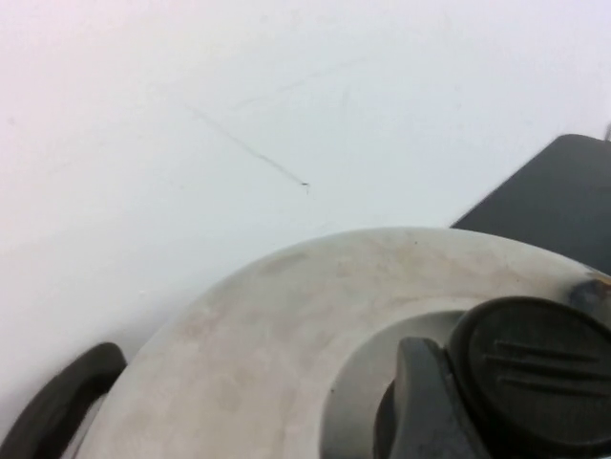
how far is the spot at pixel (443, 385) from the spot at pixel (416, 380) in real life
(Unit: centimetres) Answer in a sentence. Going straight from the spot at pixel (416, 380) to the spot at pixel (443, 385) covers 0.4 cm.
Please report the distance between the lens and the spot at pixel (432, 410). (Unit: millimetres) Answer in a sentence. The range from the camera to the spot at pixel (432, 410) is 83 mm.
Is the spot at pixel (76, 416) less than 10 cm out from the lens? Nope.
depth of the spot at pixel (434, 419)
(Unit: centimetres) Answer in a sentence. The estimated depth of the spot at pixel (434, 419) from the camera is 8.1 cm.
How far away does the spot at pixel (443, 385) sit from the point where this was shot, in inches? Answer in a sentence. The camera is separated from the spot at pixel (443, 385) by 3.5 in.
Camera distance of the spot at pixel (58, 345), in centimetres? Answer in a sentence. The distance from the camera to the spot at pixel (58, 345) is 29.2 cm.
